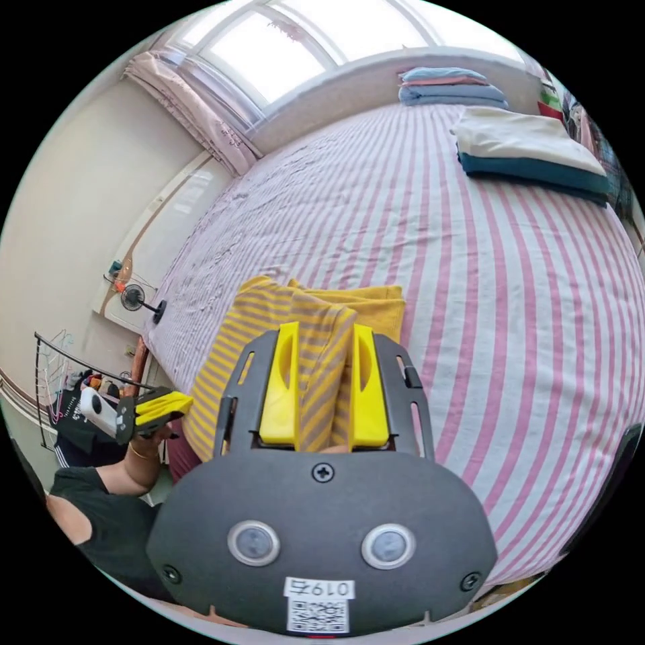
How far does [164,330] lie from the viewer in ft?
3.305

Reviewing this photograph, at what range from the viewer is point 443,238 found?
280mm

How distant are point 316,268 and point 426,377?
1.068 ft

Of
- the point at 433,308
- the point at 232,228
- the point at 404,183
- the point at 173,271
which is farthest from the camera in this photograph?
the point at 173,271

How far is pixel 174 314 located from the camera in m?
1.017

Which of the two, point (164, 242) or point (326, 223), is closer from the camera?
point (326, 223)

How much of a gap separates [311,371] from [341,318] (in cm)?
8.4

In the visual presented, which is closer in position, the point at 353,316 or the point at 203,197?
the point at 353,316

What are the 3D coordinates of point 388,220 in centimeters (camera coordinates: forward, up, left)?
(36.9, 23.9, -14.3)

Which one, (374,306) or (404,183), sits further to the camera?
(404,183)

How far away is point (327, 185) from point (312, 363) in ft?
2.177

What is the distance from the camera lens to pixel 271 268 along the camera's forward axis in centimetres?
53.0

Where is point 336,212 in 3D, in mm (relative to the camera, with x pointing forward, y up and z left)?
(484, 328, -32)

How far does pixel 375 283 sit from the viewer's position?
0.325 m

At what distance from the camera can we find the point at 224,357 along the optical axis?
371 mm

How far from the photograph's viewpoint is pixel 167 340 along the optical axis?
89.3cm

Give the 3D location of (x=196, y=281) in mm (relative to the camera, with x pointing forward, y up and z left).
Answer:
(955, 270, 770)

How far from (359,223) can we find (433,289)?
0.259 meters

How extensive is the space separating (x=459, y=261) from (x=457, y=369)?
0.174m

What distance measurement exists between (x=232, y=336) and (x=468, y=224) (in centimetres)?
53.9

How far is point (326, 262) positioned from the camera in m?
0.416

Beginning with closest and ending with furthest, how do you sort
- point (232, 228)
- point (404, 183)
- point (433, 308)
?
1. point (433, 308)
2. point (404, 183)
3. point (232, 228)

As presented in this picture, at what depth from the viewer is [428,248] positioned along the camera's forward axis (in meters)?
0.290
